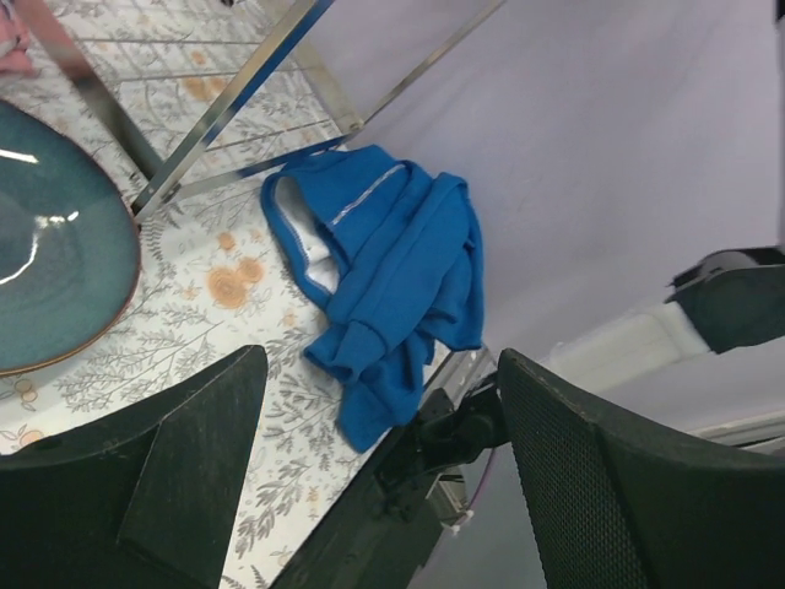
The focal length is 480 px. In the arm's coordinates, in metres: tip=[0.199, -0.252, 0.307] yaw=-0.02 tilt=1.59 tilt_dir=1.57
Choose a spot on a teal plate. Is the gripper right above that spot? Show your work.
Teal plate: at (69, 238)
Where the gripper would land: (41, 532)
Error right in the image ≈ -0.074 m, ignoring height (the point only appears right of the landing spot because of the viewpoint)
Error up in the image ≈ 0.186 m
Image right, in the arm's axes = (cos(yaw), sin(yaw)) = (cos(-0.02), sin(-0.02)) = (1.000, -0.020)
Image up, in the arm's axes = (-sin(yaw), cos(yaw)) = (0.020, 1.000)
Move = error right · image right + error up · image up = -0.074 · (1.000, -0.020) + 0.186 · (0.020, 1.000) = (-0.070, 0.187) m
New position = tip + move = (0.199, -0.252) + (-0.070, 0.187) = (0.129, -0.065) m
Length of the move = √((-0.070)² + 0.187²) = 0.200 m
Lined up (within 0.02 m)? 0.200 ≥ 0.02, so no
